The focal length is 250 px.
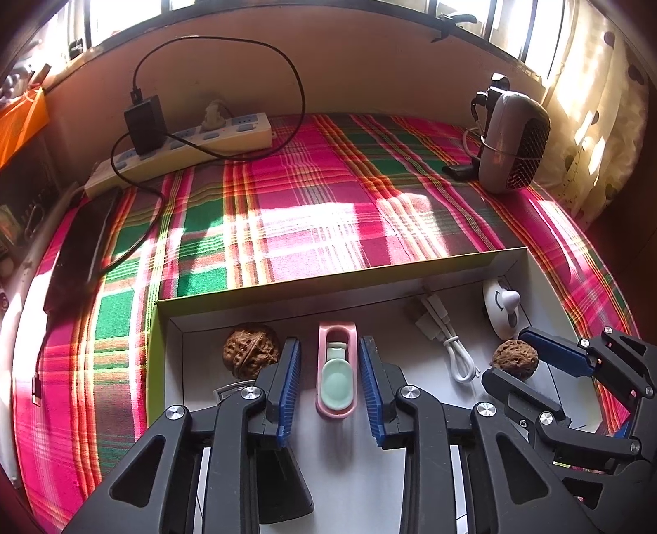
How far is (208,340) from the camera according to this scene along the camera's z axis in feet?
0.42

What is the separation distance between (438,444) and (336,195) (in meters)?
0.20

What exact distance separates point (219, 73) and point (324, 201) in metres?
0.28

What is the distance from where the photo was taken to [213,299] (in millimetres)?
112

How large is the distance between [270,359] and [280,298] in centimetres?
3.1

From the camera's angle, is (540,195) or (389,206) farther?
(540,195)

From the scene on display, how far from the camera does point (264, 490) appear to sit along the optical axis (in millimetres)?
70

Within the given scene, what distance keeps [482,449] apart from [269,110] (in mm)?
442

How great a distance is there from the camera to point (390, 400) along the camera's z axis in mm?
74

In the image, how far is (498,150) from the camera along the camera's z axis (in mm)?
210

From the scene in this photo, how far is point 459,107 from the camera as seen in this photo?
0.40 metres

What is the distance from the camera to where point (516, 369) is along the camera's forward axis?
0.341 ft

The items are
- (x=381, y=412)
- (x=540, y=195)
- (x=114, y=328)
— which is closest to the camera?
(x=381, y=412)

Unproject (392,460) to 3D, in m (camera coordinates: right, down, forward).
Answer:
(0.032, 0.095, 0.096)

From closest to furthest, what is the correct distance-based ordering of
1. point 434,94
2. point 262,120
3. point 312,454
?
point 312,454 < point 262,120 < point 434,94

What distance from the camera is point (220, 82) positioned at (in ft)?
0.92

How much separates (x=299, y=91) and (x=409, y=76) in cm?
19.5

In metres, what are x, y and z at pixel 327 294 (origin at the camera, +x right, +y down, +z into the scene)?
(-0.001, 0.014, 0.130)

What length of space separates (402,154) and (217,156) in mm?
219

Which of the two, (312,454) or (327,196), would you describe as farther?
(327,196)

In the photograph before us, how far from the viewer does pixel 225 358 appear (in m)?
0.10

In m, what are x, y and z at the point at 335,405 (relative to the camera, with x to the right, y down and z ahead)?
(0.003, 0.058, 0.095)

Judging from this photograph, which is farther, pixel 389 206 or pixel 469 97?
pixel 469 97
